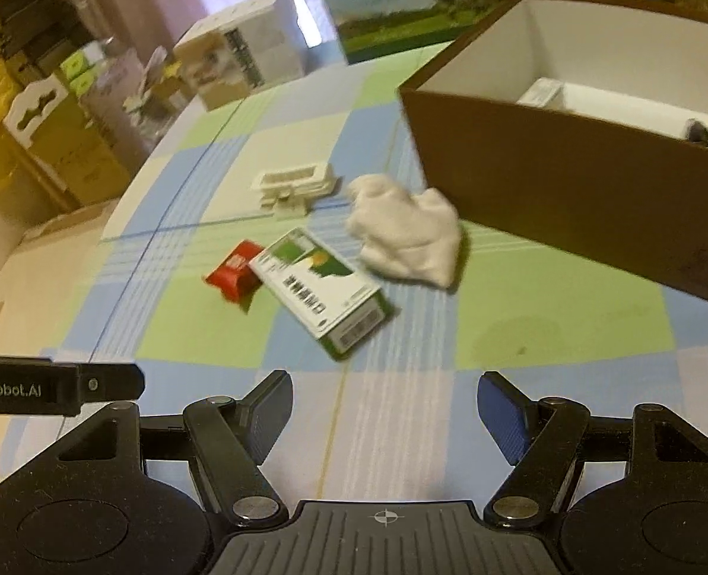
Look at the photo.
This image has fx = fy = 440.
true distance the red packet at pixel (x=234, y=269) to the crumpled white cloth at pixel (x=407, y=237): 156mm
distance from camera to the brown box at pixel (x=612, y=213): 239mm
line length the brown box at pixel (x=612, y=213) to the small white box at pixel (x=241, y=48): 579mm
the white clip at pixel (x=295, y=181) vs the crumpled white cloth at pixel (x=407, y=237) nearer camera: the crumpled white cloth
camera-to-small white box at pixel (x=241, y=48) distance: 590mm
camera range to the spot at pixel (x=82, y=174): 1186mm
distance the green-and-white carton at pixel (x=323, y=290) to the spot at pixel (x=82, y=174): 1265mm
